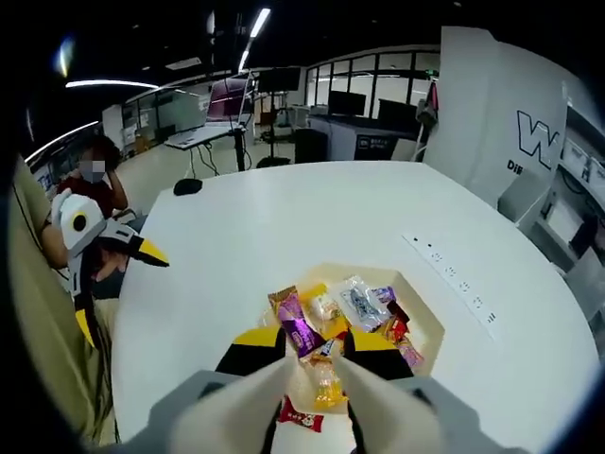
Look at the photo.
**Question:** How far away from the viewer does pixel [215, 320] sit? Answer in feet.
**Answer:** I'd estimate 0.7 ft.

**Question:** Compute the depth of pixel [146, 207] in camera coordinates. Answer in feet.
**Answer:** I'd say 5.9 ft.

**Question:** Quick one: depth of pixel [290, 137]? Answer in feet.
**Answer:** The camera is 12.4 ft from pixel [290, 137].

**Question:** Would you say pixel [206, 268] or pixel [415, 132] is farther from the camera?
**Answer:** Pixel [415, 132] sits farther back.

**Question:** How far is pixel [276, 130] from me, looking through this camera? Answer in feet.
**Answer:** Pixel [276, 130] sits about 12.7 ft away.

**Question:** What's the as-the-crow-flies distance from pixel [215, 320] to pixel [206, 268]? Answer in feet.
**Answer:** About 0.3 ft.

